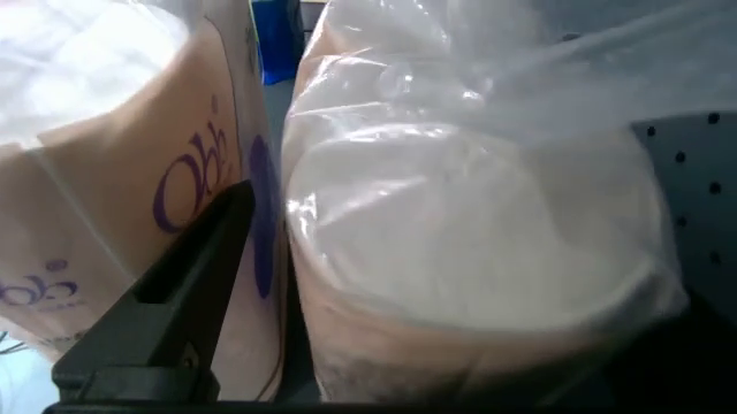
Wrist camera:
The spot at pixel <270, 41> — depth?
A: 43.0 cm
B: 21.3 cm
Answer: A
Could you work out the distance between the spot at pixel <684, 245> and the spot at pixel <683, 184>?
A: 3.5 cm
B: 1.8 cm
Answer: A
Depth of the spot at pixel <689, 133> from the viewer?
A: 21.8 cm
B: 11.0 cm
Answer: A
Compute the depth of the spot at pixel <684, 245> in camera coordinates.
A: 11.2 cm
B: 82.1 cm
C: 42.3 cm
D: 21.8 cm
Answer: D
